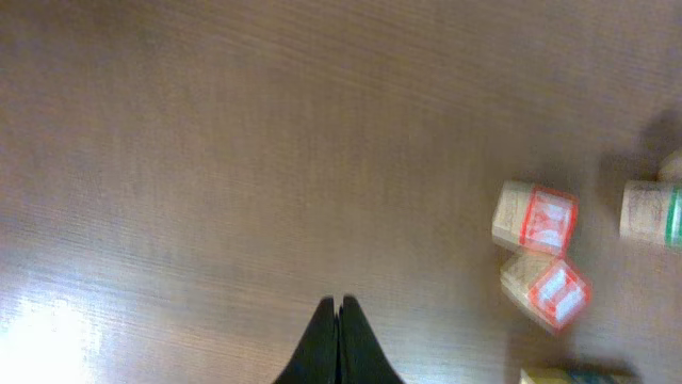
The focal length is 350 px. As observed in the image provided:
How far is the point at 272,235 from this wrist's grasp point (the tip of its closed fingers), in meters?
0.129

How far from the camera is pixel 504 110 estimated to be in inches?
8.65

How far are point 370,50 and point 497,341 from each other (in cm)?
20.7

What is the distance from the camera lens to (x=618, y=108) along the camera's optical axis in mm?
224

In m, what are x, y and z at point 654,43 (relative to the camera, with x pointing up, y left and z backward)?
(0.097, -0.203, -0.222)

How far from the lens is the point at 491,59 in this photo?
21.7 centimetres

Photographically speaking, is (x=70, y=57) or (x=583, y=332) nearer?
(x=70, y=57)

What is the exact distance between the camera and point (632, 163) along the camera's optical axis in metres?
0.227

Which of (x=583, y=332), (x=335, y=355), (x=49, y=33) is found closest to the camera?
(x=335, y=355)

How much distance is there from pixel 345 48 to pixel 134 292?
0.656ft

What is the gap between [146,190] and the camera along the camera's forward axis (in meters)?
0.210

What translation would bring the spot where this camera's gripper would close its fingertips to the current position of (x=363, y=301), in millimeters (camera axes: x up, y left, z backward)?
(-36, -15, -128)

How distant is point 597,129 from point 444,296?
0.485 ft

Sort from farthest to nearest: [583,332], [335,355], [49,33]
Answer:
[583,332]
[49,33]
[335,355]

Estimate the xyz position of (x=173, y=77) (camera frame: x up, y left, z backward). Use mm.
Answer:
(69, 102, -207)

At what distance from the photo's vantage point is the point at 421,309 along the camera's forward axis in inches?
8.88

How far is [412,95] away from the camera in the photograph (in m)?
0.216

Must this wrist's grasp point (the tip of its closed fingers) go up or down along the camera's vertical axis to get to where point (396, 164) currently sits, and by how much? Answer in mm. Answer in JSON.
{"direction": "up", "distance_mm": 51}

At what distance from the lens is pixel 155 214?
0.212m

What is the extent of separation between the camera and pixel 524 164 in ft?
0.731

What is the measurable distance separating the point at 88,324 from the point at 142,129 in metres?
0.126

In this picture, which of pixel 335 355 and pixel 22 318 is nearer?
pixel 335 355

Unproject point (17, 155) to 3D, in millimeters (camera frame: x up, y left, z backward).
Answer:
(22, 194, -205)

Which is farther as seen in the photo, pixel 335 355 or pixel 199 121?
pixel 199 121

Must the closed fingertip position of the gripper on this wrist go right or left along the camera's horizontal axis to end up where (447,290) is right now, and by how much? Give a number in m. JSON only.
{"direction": "right", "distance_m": 0.069}

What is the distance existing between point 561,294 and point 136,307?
256mm

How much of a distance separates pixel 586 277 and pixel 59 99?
1.157ft
